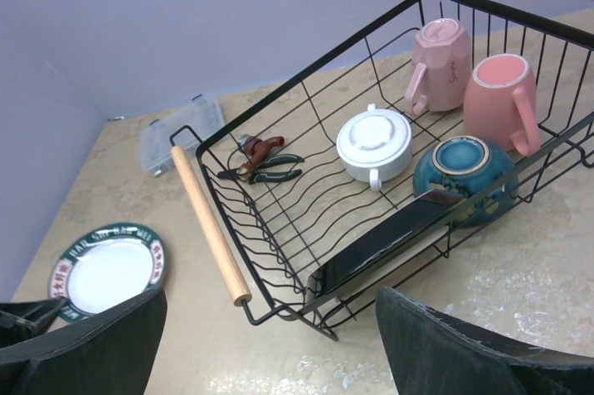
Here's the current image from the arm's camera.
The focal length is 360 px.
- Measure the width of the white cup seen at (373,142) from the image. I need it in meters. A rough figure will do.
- Approx. 0.11 m.
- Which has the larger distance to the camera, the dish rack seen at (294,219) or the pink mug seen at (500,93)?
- The dish rack.
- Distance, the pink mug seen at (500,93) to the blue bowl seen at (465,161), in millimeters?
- Approx. 88 mm.
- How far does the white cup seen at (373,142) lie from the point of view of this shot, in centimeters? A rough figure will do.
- Approx. 50 cm.
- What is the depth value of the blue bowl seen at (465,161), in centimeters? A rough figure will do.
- Approx. 42 cm.
